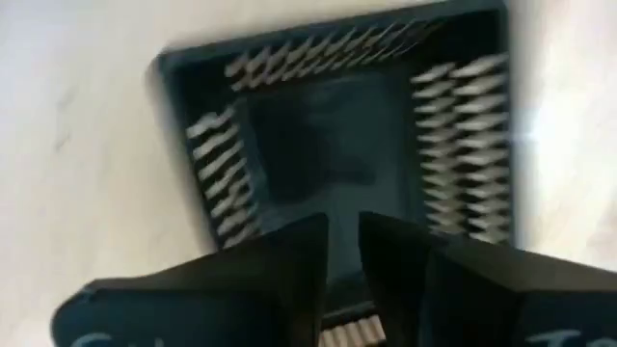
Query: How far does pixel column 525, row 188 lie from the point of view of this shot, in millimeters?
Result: about 174 mm
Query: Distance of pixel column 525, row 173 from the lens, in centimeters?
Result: about 17.1 cm
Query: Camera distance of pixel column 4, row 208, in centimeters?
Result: about 12.9 cm
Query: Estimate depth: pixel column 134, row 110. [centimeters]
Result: about 12.8 cm
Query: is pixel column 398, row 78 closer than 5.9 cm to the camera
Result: no
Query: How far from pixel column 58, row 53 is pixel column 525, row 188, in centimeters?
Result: about 23.1 cm
